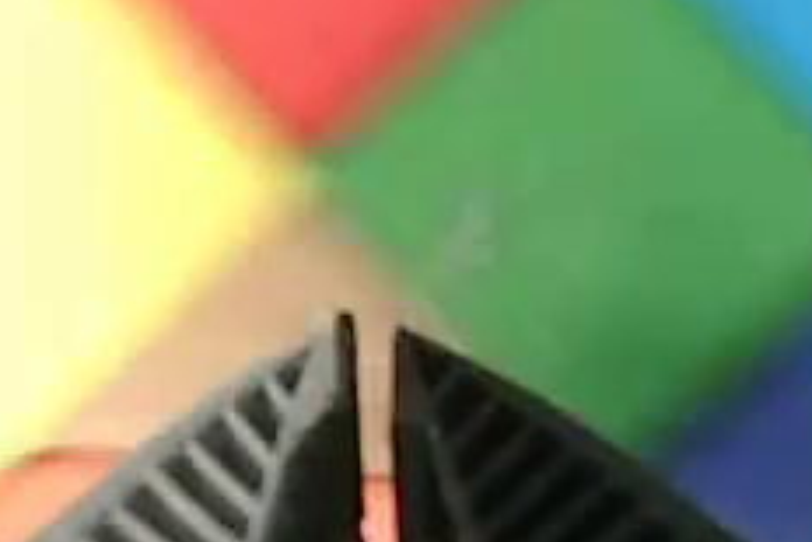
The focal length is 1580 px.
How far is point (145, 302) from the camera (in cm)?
13.3
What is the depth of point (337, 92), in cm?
13.0
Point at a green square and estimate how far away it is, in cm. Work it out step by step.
Position in the image: (586, 187)
Opposite edges: (460, 40), (756, 352)
Size in pixels = √((756 − 460)² + (352 − 40)²) = 430 px
Physical size ≈ 3.6 cm
Depth = focal length × physical size ÷ size in pixels = 1580 × 3.6 ÷ 430 = 13.2 cm
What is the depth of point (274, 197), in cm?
13.2
